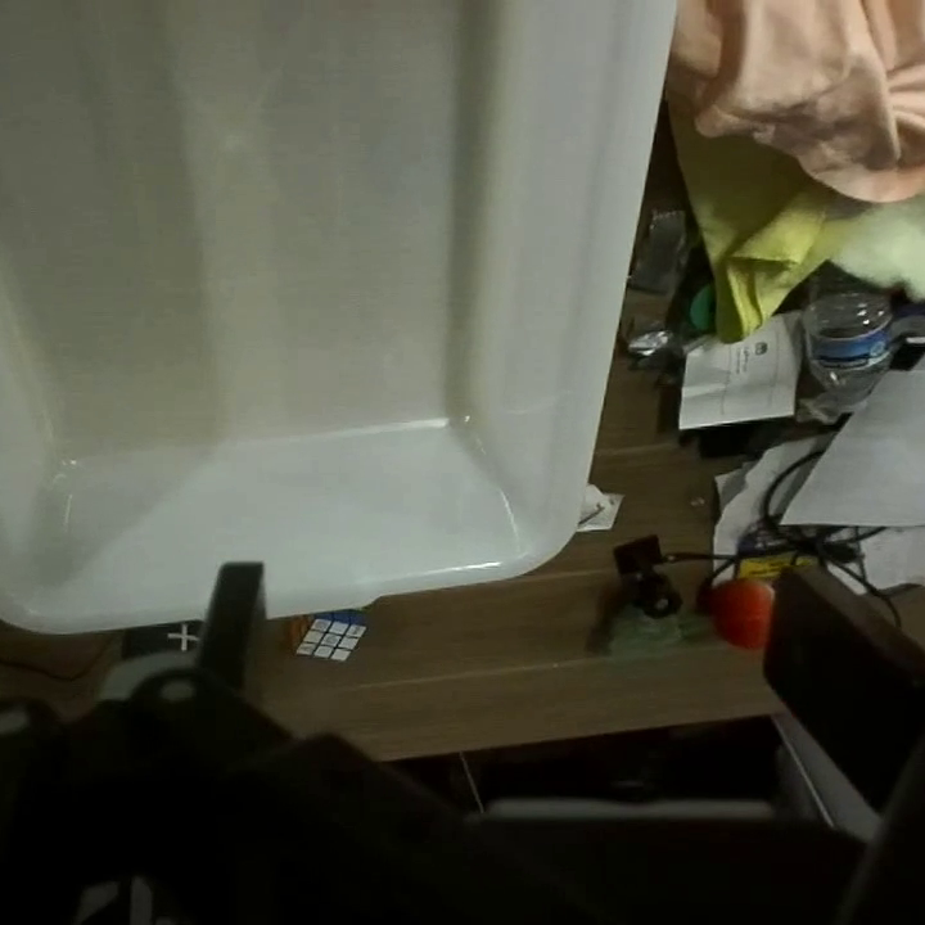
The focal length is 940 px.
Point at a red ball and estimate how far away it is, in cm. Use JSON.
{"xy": [745, 614], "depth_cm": 103.4}
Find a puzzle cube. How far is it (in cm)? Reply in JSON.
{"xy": [330, 635], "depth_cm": 95.6}
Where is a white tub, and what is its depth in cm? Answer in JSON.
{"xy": [288, 527], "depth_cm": 46.1}
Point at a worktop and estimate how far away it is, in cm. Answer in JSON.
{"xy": [493, 694], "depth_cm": 117.2}
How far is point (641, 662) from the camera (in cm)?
116.3
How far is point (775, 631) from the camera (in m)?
0.157
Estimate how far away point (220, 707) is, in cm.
11.2
